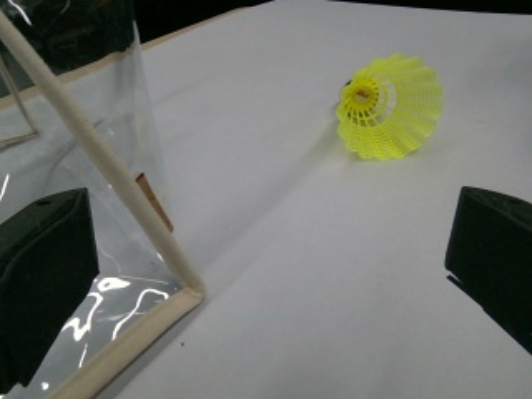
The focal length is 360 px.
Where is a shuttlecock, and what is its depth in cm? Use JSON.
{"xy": [389, 105], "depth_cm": 23.9}
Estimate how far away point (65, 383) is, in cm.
13.3
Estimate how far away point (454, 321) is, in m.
0.147
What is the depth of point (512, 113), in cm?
26.6
